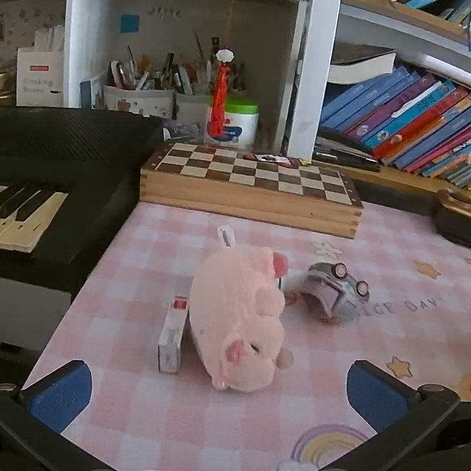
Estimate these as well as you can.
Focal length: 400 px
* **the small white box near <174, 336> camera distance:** 28 cm
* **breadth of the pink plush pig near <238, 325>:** 6 cm
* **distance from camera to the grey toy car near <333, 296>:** 33 cm
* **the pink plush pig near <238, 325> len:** 11 cm
